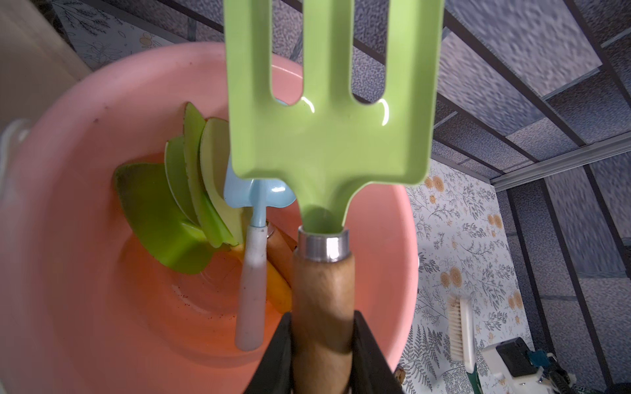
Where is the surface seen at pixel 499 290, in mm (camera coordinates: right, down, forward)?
(445, 218, 545)

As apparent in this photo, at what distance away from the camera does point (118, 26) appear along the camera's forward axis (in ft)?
0.91

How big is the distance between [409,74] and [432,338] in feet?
1.50

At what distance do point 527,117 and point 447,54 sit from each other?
0.938ft

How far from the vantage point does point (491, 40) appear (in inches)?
13.59

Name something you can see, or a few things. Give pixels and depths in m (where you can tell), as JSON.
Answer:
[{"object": "small blue scoop", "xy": [259, 194]}, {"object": "salmon-pink bucket", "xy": [85, 170], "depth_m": 0.112}, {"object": "hand trowel", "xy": [327, 136], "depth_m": 0.071}, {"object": "white brush", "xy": [460, 328], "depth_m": 0.411}]

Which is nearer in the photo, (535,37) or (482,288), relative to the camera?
(535,37)

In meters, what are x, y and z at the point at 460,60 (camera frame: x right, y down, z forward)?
(0.241, -0.215, 0.375)

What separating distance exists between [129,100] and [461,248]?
1.993ft

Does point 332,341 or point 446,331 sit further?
point 446,331

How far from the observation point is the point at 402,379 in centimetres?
33.1

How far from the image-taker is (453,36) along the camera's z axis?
340 mm

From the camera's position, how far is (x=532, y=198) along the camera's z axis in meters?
0.67

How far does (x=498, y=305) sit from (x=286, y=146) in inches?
26.76

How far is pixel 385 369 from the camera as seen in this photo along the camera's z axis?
0.210 feet

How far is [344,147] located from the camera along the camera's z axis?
0.235ft

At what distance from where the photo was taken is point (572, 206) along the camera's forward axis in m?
0.59
